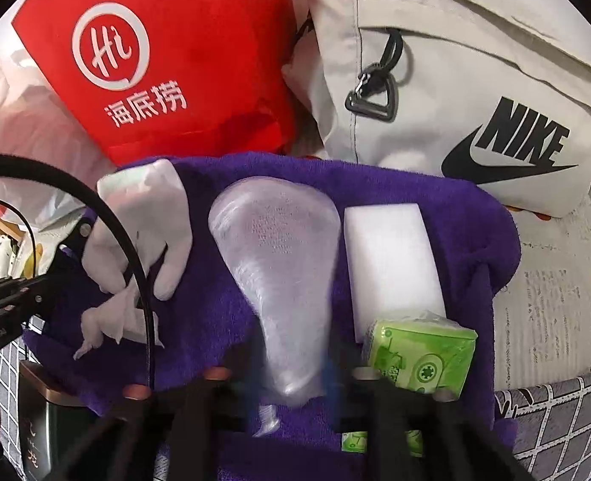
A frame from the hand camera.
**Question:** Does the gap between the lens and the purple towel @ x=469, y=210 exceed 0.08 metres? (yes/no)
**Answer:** Yes

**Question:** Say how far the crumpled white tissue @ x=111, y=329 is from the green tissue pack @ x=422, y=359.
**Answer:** About 19.6 centimetres

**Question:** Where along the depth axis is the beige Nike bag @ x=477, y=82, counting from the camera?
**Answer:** About 11.2 centimetres

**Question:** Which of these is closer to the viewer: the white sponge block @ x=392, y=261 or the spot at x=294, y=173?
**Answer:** The white sponge block @ x=392, y=261

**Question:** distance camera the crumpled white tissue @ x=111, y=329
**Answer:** About 14.7 centimetres

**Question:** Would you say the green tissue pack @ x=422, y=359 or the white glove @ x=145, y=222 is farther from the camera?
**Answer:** The white glove

